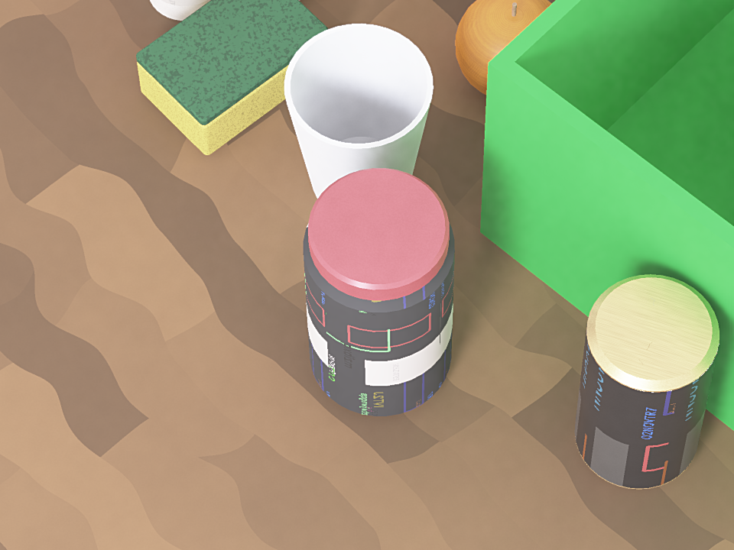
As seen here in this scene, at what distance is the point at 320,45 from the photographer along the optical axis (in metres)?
1.533

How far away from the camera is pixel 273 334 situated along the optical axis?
5.079 ft

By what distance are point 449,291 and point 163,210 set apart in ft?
0.701

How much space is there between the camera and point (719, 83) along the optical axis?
162.1 cm

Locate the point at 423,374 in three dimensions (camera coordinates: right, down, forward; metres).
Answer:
(0.030, 0.052, 1.491)

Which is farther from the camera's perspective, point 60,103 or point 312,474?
point 60,103

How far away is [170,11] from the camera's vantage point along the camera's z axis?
164.4cm

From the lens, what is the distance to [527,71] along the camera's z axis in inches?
56.19

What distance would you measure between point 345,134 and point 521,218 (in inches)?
5.11

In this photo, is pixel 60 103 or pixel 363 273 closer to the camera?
pixel 363 273

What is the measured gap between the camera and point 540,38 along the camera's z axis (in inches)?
56.60

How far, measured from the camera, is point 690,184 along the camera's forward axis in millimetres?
1588

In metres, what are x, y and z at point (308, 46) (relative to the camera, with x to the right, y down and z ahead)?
(-0.031, -0.123, 1.526)

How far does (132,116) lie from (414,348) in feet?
0.849

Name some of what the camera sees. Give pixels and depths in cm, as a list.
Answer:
- can (645, 380): 139.5 cm
- sponge (225, 66): 158.9 cm

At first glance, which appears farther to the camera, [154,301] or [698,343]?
[154,301]

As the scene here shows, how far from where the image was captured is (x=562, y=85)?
59.25 inches

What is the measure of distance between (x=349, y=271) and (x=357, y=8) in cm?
29.3
